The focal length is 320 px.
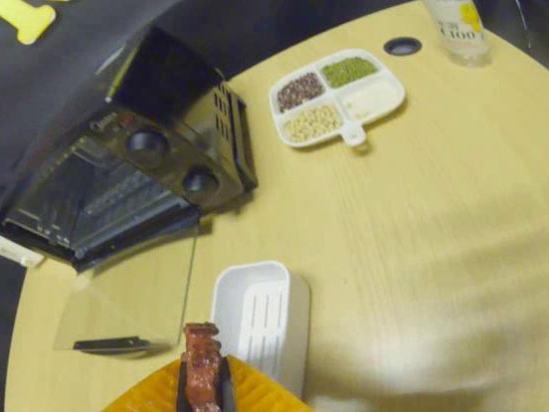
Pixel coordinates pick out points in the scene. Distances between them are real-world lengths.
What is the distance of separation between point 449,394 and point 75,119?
407mm

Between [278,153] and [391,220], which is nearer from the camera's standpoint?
[391,220]

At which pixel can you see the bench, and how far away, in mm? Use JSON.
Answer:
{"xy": [457, 270], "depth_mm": 219}

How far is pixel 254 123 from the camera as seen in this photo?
467 mm

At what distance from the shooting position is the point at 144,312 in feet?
1.202

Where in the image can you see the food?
(202, 389)

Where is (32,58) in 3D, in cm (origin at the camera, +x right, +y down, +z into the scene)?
(-51.3, -41.5, 49.4)

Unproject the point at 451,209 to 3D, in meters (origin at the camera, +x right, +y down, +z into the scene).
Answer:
(0.157, -0.001, 0.250)

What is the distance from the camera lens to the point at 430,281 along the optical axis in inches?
8.92

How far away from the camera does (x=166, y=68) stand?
0.333 meters

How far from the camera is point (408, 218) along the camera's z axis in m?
0.269

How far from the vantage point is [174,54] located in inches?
14.79

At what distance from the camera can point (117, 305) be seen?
402 millimetres

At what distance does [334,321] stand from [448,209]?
0.484 feet

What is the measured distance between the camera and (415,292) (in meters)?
0.228

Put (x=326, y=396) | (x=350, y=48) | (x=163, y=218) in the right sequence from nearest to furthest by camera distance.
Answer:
(x=326, y=396)
(x=163, y=218)
(x=350, y=48)

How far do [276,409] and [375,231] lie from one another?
0.219m

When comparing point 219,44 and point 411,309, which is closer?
point 411,309

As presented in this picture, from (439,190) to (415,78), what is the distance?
19.3cm
